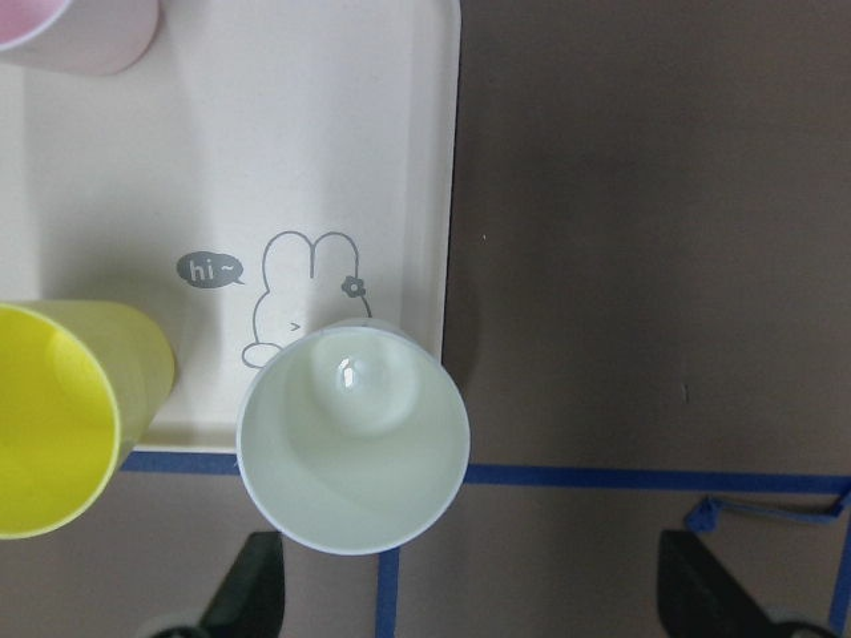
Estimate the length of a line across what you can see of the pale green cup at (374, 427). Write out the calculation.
Actual size ≈ 7.6 cm
Edge pixels: (254, 501), (451, 380)
Size in pixels = √((451 - 254)² + (501 - 380)²) = 231 px
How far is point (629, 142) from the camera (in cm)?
24.9
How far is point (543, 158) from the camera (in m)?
0.247
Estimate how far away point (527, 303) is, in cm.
25.8
